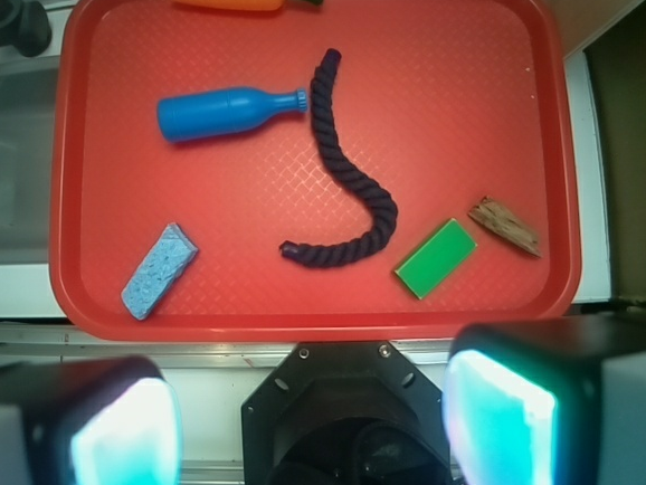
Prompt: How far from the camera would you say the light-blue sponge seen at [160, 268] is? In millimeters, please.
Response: Approx. 269 millimeters

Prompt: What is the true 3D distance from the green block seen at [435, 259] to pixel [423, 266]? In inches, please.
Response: Approx. 0.4 inches

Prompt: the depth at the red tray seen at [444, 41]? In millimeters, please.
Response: Approx. 308 millimeters

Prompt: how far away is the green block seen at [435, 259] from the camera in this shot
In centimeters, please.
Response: Approx. 28.4 centimeters

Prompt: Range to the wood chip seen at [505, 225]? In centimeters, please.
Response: Approx. 28.5 centimeters

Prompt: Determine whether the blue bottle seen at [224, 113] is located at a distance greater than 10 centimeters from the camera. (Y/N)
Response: Y

